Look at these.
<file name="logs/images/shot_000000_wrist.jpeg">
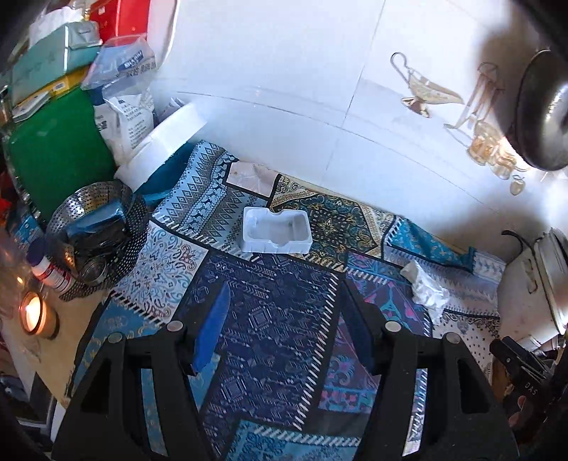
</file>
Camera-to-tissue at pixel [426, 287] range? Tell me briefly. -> 32 centimeters, roughly.
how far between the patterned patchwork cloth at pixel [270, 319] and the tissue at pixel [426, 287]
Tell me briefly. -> About 27 centimeters apart.
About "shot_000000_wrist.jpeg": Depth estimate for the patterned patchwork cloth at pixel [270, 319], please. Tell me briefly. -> Approximately 28 centimeters.
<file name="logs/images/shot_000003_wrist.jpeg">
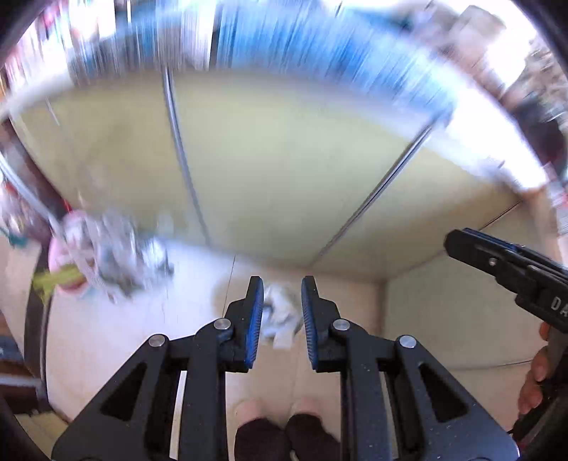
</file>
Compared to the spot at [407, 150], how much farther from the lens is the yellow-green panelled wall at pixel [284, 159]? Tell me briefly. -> Around 6 centimeters deeper.
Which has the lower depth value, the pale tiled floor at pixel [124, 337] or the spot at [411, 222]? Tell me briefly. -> Should be the spot at [411, 222].
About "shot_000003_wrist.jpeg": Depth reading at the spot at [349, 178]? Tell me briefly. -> The spot at [349, 178] sits about 34 centimeters away.
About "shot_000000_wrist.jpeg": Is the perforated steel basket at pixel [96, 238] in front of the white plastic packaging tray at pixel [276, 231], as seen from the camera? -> yes
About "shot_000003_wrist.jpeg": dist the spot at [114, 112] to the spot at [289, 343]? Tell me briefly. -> Best guess: 78 centimeters.
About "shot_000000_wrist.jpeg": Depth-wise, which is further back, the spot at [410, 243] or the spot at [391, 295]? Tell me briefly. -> The spot at [410, 243] is more distant.
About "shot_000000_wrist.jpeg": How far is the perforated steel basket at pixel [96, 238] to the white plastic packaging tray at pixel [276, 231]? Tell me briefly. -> Around 29 centimeters, point to point.
